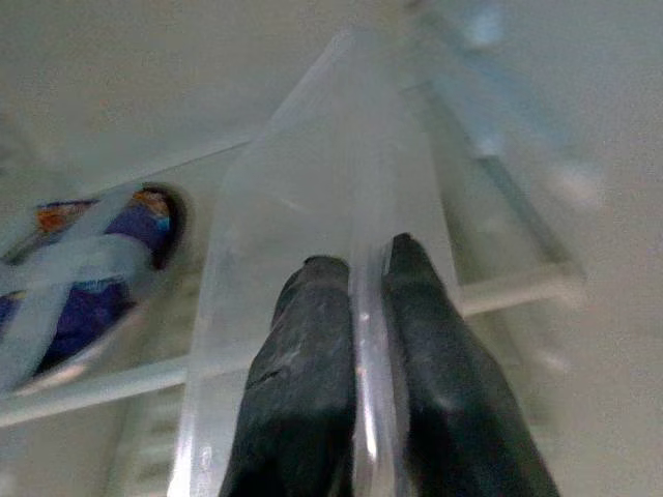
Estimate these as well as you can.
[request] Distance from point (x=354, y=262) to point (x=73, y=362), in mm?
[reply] My estimate is 193 mm.
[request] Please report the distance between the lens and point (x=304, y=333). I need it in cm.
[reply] Somewhere near 6.3 cm.
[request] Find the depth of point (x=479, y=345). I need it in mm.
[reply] Roughly 64 mm.
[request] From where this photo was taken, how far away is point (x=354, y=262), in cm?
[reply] Roughly 8.7 cm.
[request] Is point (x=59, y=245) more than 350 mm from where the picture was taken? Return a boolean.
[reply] false
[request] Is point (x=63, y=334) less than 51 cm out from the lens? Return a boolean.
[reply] true
